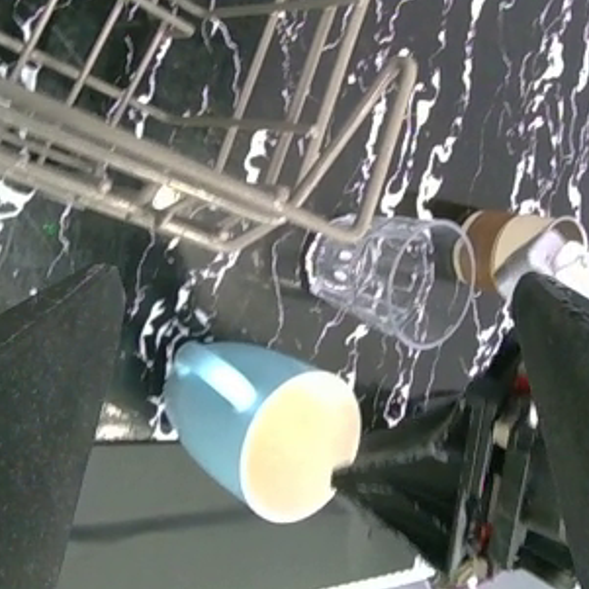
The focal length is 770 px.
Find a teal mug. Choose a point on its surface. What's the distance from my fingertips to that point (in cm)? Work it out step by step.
Where the fingertips would meet: pixel (317, 284), depth ~ 14.9 cm
Teal mug: pixel (267, 421), depth ~ 39.4 cm
Forward = object depth - fingertip depth = 39.4 - 14.9 = 24.5 cm
Right of the fingertips ~ -2.9 cm
Down from the fingertips ~ 10.3 cm
Total distance = sqrt(forward**2 + right**2 + down**2) = sqrt(24.5**2 + (-2.9)**2 + 10.3**2) = 26.7 cm
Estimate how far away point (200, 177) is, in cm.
19.1
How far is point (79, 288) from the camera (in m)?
0.13
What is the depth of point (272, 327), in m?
0.52
